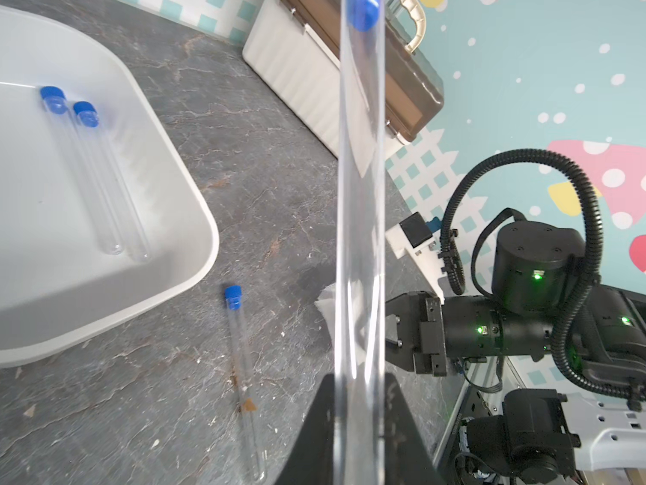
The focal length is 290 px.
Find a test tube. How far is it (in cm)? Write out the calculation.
Position in the image: (56, 109)
Opposite edges: (46, 86), (117, 253)
Size in pixels = √((117 − 46)² + (253 − 86)²) = 181 px
True size ≈ 16.0 cm
Distance from the camera = focal length × true size ÷ size in pixels = 290 × 16.0 ÷ 181 = 25.6 cm
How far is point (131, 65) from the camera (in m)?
0.35
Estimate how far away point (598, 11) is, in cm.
50.4
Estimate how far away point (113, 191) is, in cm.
26.4
